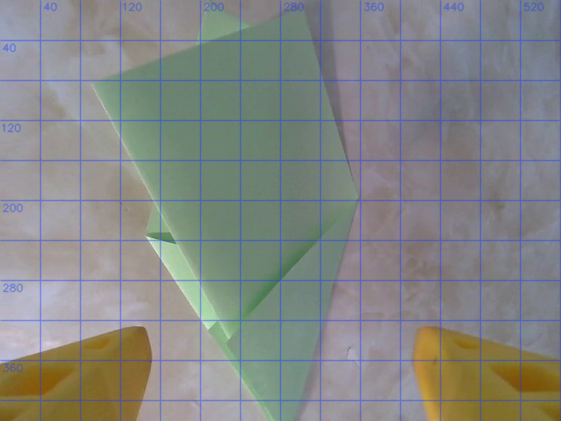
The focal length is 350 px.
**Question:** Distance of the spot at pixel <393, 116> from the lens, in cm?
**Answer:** 18.8 cm

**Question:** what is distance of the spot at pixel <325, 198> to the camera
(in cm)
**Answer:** 16.9 cm

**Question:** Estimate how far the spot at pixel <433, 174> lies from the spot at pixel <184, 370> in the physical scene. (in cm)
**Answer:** 17.6 cm

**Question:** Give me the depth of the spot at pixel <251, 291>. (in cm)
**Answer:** 14.1 cm

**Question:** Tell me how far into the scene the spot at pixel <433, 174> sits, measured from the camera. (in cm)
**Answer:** 21.0 cm

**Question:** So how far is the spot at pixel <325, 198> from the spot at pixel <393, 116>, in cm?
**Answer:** 6.3 cm

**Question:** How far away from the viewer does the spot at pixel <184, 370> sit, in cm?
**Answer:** 15.5 cm

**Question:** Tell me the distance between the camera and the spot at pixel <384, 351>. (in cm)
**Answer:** 21.6 cm

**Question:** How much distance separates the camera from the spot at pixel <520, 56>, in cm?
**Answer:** 23.1 cm

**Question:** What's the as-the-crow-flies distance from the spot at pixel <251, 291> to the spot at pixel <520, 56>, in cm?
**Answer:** 24.0 cm

